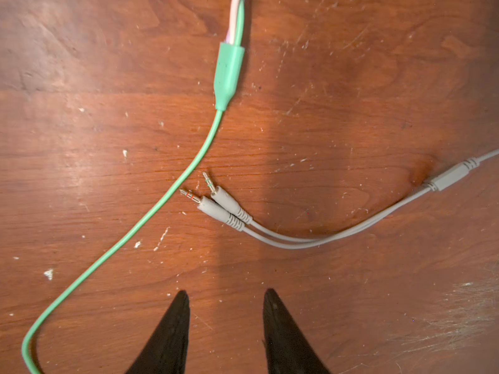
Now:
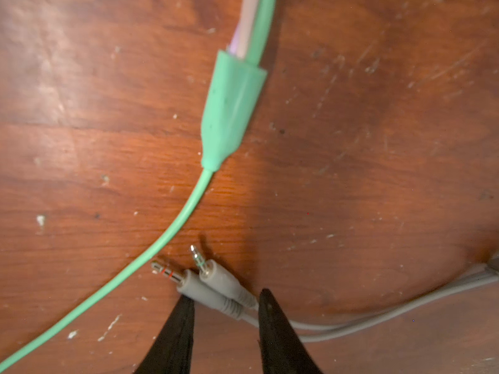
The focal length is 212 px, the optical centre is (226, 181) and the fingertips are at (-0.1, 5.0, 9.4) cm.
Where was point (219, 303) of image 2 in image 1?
[225, 217]
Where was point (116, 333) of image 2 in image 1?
[166, 243]
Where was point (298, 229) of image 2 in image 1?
[280, 155]
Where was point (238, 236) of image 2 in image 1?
[241, 161]
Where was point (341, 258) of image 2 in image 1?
[314, 178]
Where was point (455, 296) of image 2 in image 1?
[405, 207]
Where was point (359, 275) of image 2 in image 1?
[330, 193]
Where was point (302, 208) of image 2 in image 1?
[280, 139]
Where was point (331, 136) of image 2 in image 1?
[290, 88]
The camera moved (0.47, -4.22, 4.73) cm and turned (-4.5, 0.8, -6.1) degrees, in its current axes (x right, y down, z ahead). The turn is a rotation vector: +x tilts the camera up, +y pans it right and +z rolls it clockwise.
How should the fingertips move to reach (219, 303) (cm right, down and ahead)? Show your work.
Same point in image 1: (225, 217)
Lens distortion: small
With the camera's turn undone = (225, 217) rotated by (4.5, -0.8, 6.1) degrees = (219, 200)
Parallax in y = 200 − 303 = -103 px
Pixels from centre = 200 − 181 = 19 px
Depth = (focal length × move down − pixels from centre × move ahead) ÷ parallax = (212 × (-4.22) − 19 × 4.73) ÷ (-103) = (-894.64 − 89.87) ÷ (-103) = -984.51 ÷ (-103) = 9.6 cm
Right of the camera ≈ -0.3 cm
Down from the camera ≈ 5.2 cm
Offset = (right, down, depth) − fingertips = (-0.3, 5.2, 9.6) − (-0.1, 5.0, 9.4) = (-0.2, 0.2, 0.2) cm
Is that point where the fingertips would close? yes
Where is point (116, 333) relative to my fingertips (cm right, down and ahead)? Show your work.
Same point in image 1: (166, 243)
Lens distortion: small
With the camera's turn undone = (166, 243) rotated by (4.5, -0.8, 6.1) degrees = (159, 219)
Parallax in y = 219 − 333 = -114 px
Pixels from centre = 219 − 181 = 38 px
Depth = (focal length × move down − pixels from centre × move ahead) ÷ parallax = (212 × (-4.22) − 38 × 4.73) ÷ (-114) = (-894.64 − 179.74) ÷ (-114) = -1074.38 ÷ (-114) = 9.4 cm
Right of the camera ≈ -4.9 cm
Down from the camera ≈ 6.4 cm
Offset = (right, down, depth) − fingertips = (-4.9, 6.4, 9.4) − (-0.1, 5.0, 9.4) = (-4.8, 1.4, 0.0) cm
Is that point where the fingertips would close? maybe
